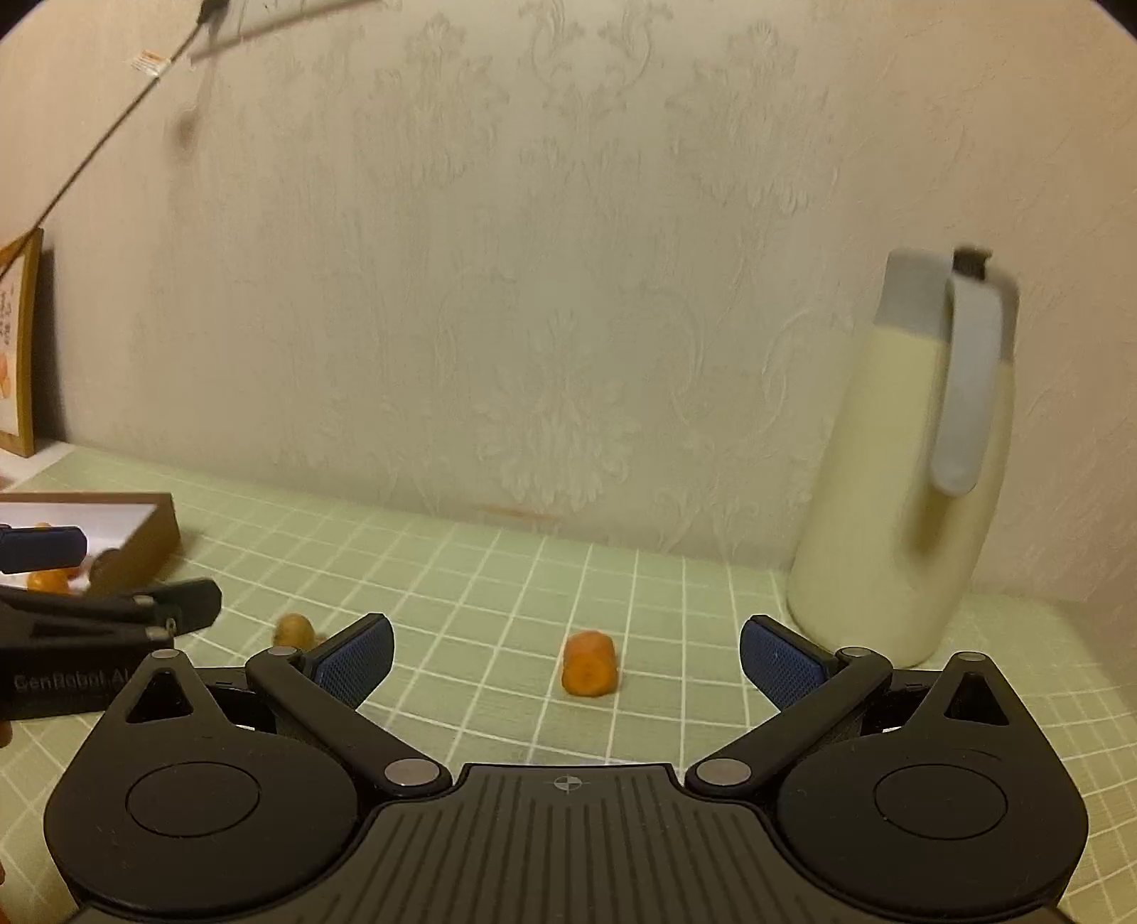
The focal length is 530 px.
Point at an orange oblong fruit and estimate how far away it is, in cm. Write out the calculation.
Position in the image: (590, 672)
Opposite edges: (563, 663), (617, 663)
Size in pixels = 617 - 563 = 54 px
Physical size ≈ 3.0 cm
Distance = focal length × physical size / size in pixels = 530 × 3.0 / 54 = 29.4 cm
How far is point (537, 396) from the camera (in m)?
0.429
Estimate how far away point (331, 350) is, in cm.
44.2
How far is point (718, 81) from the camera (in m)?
0.304
